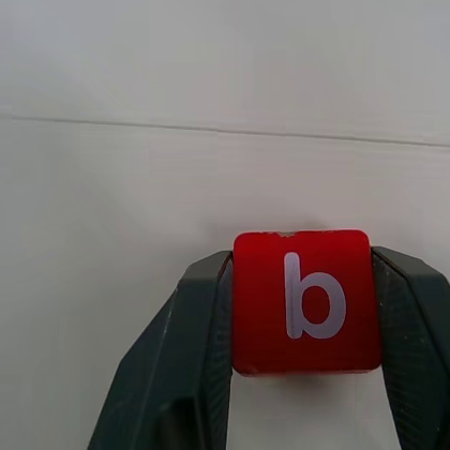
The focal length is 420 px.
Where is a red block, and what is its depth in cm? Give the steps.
Location: (303, 284)
Edges: (303, 231), (306, 370)
Span in the image = sqrt((306 - 303)^2 + (370 - 231)^2) = 139 px
Physical span ≈ 3.0 cm
Distance from the camera = focal length * physical span / span in the image = 420 * 3.0 / 139 = 9.1 cm
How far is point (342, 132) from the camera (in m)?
0.126
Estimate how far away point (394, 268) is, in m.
0.082
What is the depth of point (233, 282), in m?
0.091
